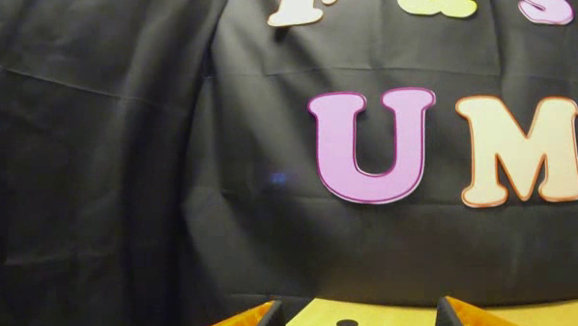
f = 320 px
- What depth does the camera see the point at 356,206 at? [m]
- Roughly 0.714 m from the viewpoint.
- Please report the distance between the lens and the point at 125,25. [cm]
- It's 64.6 cm away.
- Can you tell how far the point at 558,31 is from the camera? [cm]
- Around 55.0 cm.
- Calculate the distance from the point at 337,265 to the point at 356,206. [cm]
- I get 18.1 cm.
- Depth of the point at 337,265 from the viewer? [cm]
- I'd estimate 73.1 cm.
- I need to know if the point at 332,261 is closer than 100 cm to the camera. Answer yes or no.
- Yes
